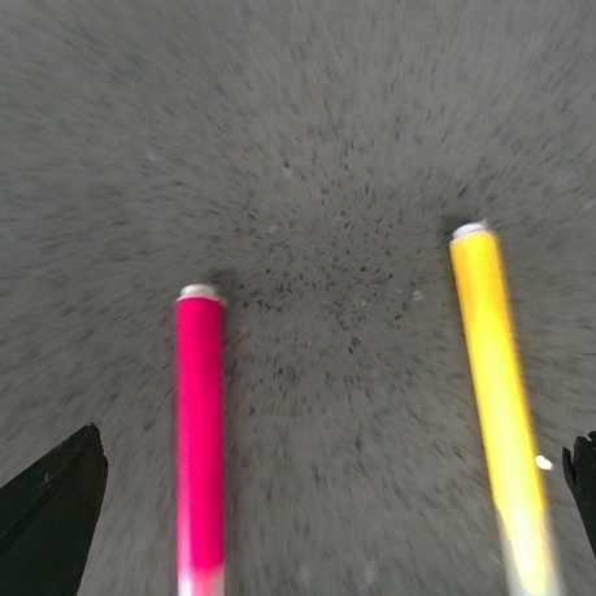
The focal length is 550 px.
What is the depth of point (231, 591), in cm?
18.6
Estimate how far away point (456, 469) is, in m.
0.189
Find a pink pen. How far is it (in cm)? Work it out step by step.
Pixel: (200, 443)
Edges: (175, 453), (223, 453)
Size in pixels = 223 − 175 = 48 px
Actual size ≈ 1.6 cm
Distance from the camera = focal length × actual size ÷ size in pixels = 550 × 1.6 ÷ 48 = 18.3 cm
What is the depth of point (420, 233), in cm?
20.8
